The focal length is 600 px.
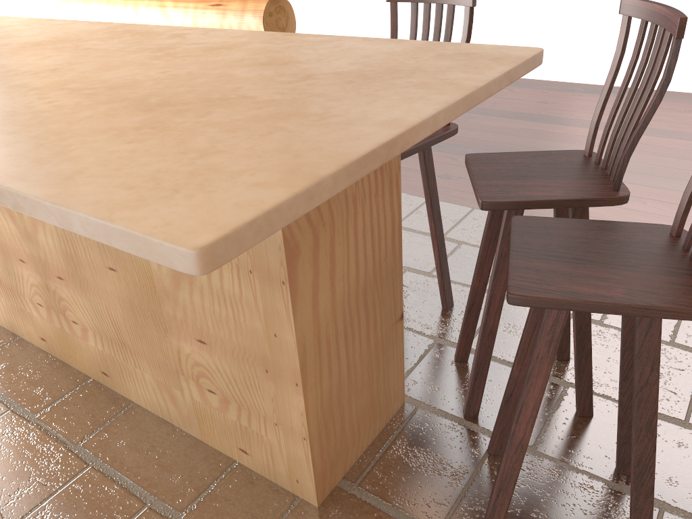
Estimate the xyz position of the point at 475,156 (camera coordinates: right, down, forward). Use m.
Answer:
(0.43, -0.34, 2.00)

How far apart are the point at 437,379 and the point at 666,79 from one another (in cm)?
131

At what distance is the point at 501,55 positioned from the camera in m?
1.47

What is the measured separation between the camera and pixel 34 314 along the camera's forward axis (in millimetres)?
2513

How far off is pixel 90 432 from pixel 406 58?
1714 millimetres

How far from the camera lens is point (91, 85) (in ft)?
4.80

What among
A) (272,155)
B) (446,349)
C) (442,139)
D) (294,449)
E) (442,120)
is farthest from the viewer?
(446,349)

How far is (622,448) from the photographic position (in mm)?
1821

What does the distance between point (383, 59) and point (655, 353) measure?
948 mm

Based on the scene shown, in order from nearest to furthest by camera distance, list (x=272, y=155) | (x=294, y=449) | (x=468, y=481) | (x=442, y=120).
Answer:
(x=272, y=155) → (x=442, y=120) → (x=294, y=449) → (x=468, y=481)

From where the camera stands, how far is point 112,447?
2.12 m

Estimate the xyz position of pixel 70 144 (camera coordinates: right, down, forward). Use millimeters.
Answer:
(-488, -203, 1063)

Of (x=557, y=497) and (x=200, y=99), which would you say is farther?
(x=557, y=497)

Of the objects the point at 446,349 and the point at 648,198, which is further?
the point at 648,198

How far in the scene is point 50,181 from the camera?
91cm

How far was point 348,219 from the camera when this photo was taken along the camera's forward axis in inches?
62.7

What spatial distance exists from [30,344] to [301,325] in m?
1.75

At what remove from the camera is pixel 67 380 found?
8.05 feet

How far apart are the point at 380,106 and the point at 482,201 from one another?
64 cm

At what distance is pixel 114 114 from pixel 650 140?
4204 mm

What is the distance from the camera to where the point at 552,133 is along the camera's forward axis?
466cm

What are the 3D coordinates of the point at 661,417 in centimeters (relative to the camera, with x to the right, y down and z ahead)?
(109, 55, 208)

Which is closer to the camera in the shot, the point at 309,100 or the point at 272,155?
the point at 272,155
